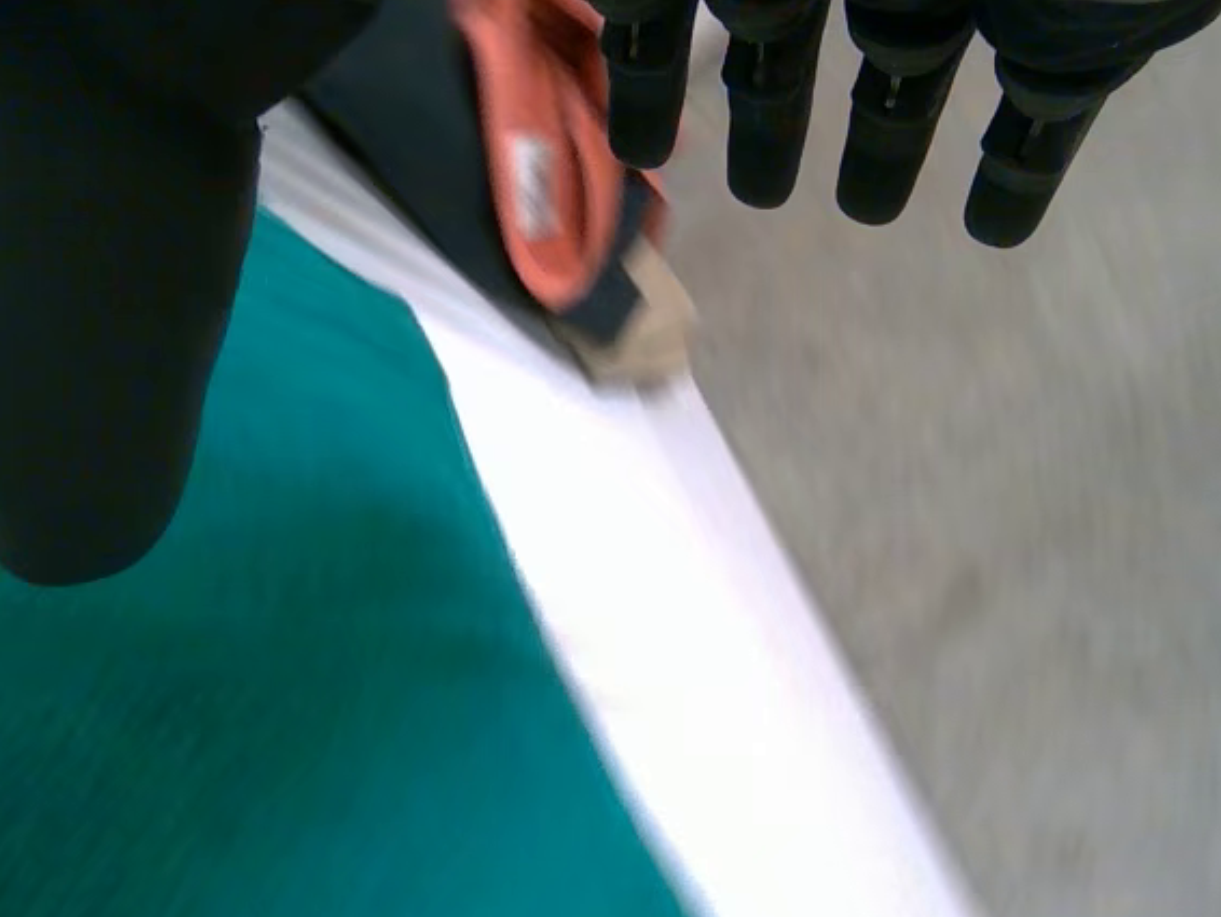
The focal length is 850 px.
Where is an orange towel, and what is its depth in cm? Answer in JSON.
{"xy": [536, 44], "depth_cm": 47.0}
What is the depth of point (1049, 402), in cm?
61.7
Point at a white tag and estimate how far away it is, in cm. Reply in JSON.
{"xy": [531, 156], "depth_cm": 46.4}
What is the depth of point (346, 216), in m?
0.39
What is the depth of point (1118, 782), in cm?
54.5
